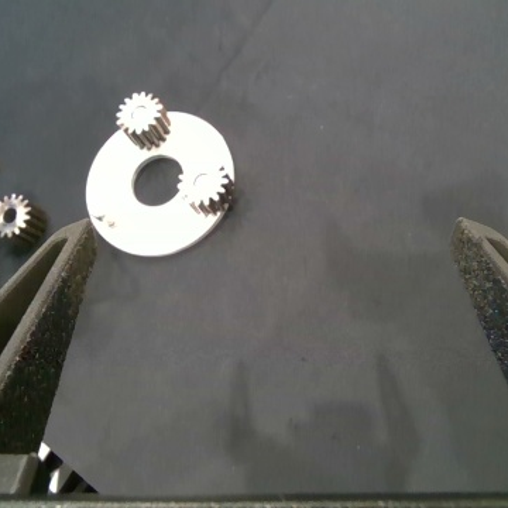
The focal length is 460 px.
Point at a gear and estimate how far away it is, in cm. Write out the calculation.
Pixel: (144, 122)
Opposite edges: (125, 100), (164, 139)
Apparent span = sqrt((164 - 125)^2 + (139 - 100)^2) = 55 px
True span: about 4.7 cm
Distance from the camera = focal length * true span / apparent span = 460 * 4.7 / 55 = 39.3 cm
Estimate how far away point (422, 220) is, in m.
0.358
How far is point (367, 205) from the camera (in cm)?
37.1
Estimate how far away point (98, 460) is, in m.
0.366
